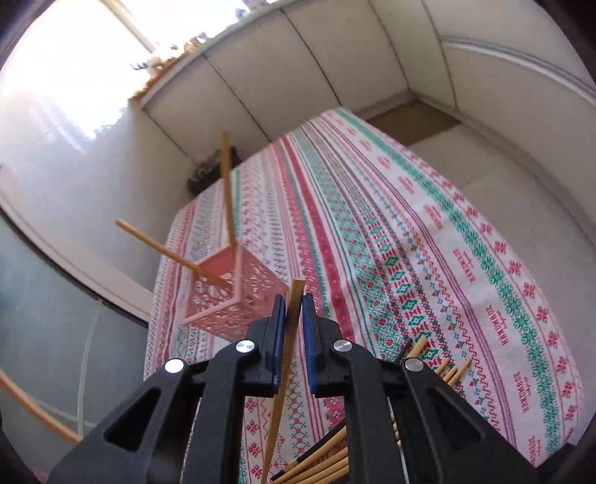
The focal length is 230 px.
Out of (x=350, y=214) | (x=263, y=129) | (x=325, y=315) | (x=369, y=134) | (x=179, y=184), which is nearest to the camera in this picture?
(x=325, y=315)

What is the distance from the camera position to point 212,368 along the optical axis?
2.57 inches

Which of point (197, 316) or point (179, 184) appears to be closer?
point (197, 316)

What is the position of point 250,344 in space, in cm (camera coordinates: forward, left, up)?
(7.8, 1.6, -3.6)

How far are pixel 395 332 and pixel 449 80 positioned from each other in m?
0.934

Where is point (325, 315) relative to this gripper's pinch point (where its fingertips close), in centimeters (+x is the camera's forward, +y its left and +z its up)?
(10.9, -3.2, -3.8)

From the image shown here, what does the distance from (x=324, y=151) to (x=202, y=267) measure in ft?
1.094

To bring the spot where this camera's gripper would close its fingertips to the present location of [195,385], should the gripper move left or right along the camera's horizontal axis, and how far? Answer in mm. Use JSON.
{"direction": "left", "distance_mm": 35}

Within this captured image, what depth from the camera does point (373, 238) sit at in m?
0.259

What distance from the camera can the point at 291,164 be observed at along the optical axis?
0.471 metres

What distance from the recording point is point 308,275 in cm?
28.5

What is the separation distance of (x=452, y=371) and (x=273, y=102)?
113.2cm

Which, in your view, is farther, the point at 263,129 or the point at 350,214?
the point at 263,129

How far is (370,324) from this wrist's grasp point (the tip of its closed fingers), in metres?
0.113

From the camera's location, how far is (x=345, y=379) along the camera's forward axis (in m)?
0.066

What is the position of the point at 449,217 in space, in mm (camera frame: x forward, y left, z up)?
(217, -176, 33)

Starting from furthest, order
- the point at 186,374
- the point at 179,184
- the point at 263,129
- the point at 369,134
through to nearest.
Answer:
1. the point at 263,129
2. the point at 179,184
3. the point at 369,134
4. the point at 186,374

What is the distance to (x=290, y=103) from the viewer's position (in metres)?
0.939

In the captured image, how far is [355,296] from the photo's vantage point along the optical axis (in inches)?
9.13

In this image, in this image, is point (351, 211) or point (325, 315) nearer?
point (325, 315)

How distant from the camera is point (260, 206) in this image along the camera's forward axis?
0.434 meters

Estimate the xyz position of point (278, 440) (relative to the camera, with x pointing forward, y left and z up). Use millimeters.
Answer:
(170, 15, -197)

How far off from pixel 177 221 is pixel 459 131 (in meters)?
1.108

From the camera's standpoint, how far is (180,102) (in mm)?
838

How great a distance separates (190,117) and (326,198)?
0.960 m

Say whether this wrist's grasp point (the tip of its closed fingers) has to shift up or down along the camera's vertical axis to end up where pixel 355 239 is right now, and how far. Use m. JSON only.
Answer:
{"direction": "up", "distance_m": 0.045}

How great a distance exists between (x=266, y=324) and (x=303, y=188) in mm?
334
